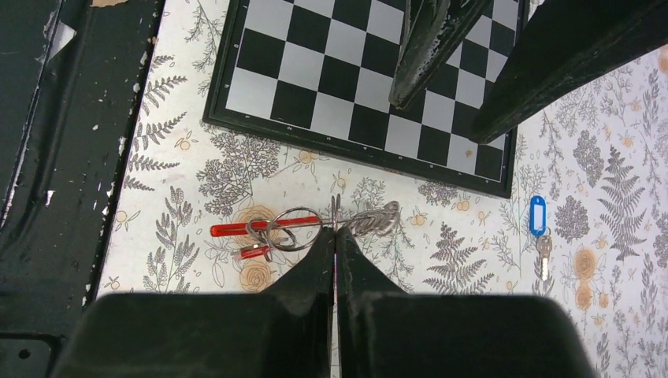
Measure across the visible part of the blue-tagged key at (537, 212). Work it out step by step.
Actual span ≈ 5.0 cm
Edges: (537, 195), (537, 237)
Apparent span = 237 - 195 = 42 px
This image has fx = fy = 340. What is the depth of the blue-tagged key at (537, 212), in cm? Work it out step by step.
Depth = focal length × actual span / apparent span = 340 × 5.0 / 42 = 40.5 cm
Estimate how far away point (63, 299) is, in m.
0.244
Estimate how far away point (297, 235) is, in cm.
30.7
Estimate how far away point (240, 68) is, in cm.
27.9
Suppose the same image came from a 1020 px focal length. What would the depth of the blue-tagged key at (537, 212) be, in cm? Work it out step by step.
Depth = focal length × actual span / apparent span = 1020 × 5.0 / 42 = 121.4 cm
